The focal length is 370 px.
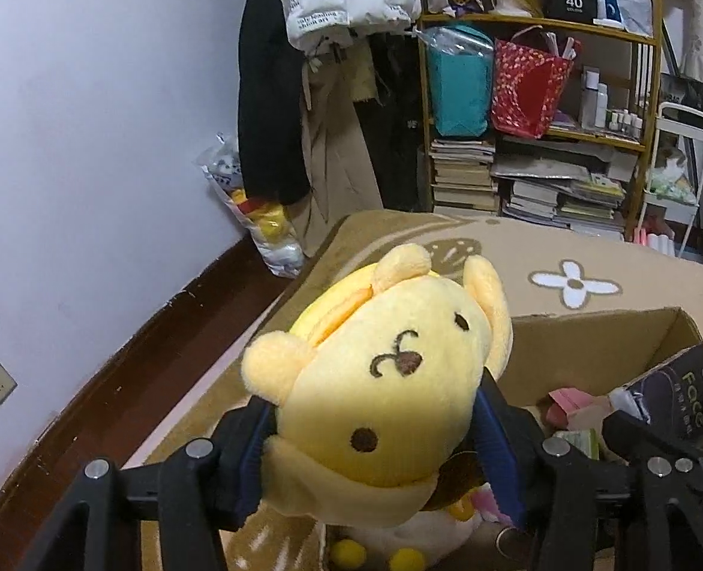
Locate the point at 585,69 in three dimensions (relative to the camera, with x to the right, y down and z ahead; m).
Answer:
(0.660, -0.622, 0.769)

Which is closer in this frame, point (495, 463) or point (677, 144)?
point (495, 463)

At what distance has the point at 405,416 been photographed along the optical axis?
87 mm

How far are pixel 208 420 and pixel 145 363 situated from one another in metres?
0.82

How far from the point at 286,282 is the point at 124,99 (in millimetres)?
798

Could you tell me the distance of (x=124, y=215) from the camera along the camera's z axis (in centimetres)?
85.1

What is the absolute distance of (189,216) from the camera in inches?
41.11

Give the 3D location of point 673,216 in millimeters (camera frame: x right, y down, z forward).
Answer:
(1106, -237, 899)

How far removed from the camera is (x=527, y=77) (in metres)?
0.74

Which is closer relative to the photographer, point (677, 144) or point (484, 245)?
point (484, 245)

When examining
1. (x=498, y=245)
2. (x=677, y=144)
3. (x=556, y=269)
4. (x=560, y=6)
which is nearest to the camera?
(x=556, y=269)

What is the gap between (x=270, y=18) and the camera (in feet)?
2.42

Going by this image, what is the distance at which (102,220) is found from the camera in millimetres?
796

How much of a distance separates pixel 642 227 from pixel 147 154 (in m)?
1.54

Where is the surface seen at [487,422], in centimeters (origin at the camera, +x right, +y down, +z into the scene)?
(3.4, 3.5, 8.5)

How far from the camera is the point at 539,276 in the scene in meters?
0.40

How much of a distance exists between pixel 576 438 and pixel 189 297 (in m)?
1.14

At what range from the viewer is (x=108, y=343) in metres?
0.88

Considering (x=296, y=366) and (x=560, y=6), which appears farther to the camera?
(x=560, y=6)

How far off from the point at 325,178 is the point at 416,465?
1071 mm

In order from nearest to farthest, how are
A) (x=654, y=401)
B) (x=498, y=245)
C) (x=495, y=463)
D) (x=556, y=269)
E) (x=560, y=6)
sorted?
(x=495, y=463), (x=654, y=401), (x=556, y=269), (x=498, y=245), (x=560, y=6)

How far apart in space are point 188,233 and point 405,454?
1.12 m

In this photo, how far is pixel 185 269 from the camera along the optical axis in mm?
1087
